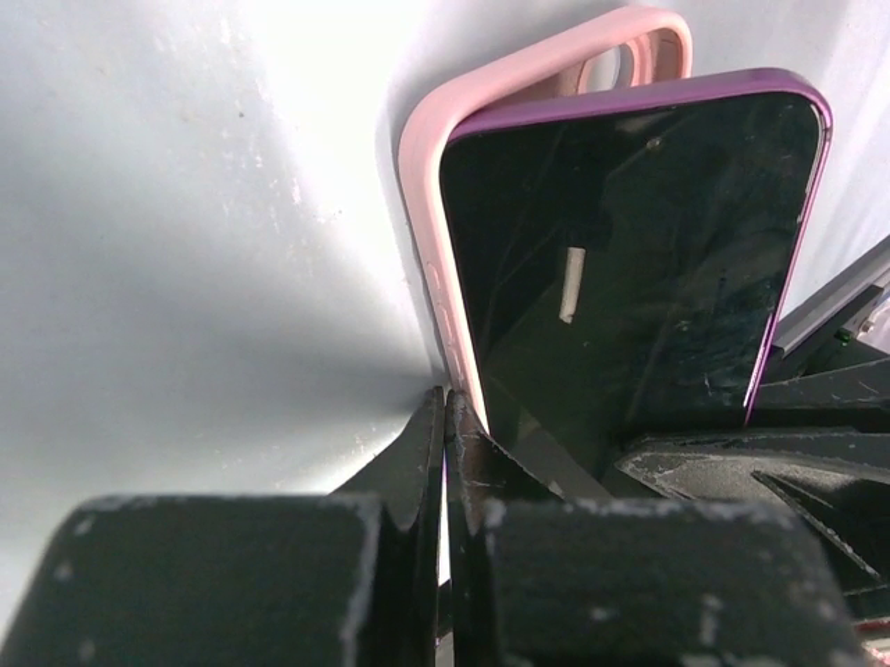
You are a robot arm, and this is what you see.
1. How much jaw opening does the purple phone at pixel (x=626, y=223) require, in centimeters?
7.4 centimeters
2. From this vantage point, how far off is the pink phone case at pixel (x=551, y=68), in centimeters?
10.5 centimeters
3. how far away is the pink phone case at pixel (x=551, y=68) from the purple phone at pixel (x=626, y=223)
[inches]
1.3 inches
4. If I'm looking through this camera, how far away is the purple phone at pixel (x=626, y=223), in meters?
0.111 meters
